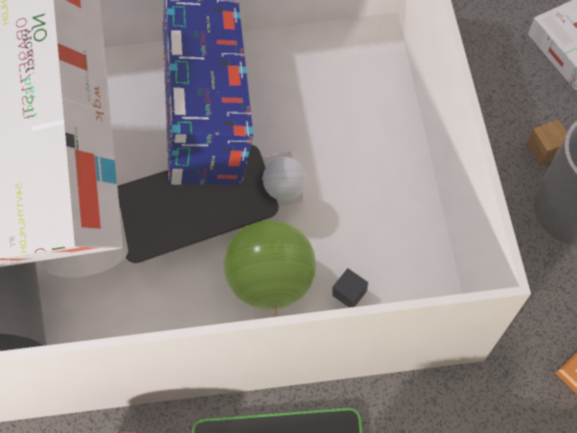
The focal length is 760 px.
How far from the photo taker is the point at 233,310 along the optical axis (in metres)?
0.69

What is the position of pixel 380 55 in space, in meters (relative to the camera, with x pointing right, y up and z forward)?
(0.099, 0.172, 0.809)

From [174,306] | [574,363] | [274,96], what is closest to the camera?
[574,363]

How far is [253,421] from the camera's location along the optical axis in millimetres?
641

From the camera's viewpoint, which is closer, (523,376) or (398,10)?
(523,376)

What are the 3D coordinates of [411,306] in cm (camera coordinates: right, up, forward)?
(8.3, -6.1, 51.1)

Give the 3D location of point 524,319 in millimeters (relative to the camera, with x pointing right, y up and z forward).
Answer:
(211, -92, 678)

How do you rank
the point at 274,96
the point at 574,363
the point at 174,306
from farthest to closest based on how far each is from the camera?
the point at 274,96, the point at 174,306, the point at 574,363

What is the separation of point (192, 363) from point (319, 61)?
382mm

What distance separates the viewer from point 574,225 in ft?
2.22

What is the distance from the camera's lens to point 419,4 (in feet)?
2.35

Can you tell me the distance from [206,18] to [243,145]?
0.14m

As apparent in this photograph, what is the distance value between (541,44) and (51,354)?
58.6 cm

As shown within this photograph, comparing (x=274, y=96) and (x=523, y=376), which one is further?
(x=274, y=96)

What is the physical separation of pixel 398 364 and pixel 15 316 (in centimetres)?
31.9

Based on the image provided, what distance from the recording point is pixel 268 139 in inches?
30.30

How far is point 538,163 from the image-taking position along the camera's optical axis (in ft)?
2.45

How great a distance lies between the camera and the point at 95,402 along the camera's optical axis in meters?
0.64

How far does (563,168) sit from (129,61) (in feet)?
1.51

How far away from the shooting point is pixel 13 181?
0.53 metres

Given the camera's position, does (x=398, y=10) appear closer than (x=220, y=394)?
No

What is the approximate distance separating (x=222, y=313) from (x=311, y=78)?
0.27 m

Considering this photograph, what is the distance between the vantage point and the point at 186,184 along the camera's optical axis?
2.253 feet
